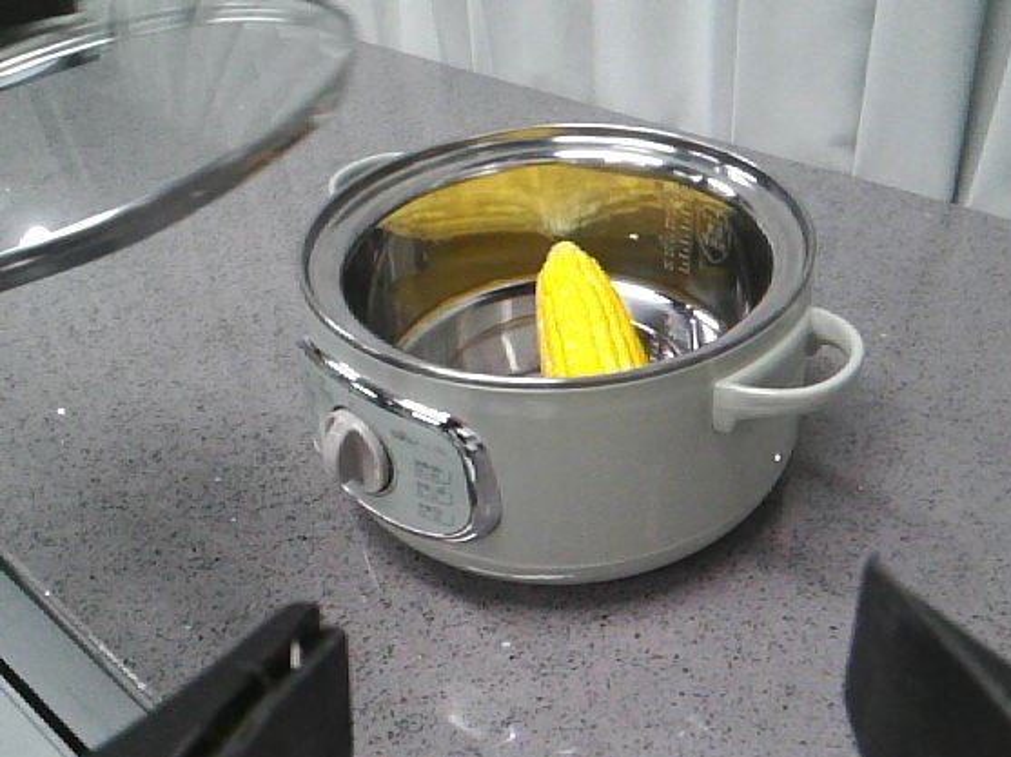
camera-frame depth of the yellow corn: 43.7 centimetres
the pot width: 22.7 centimetres
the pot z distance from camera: 35.5 centimetres
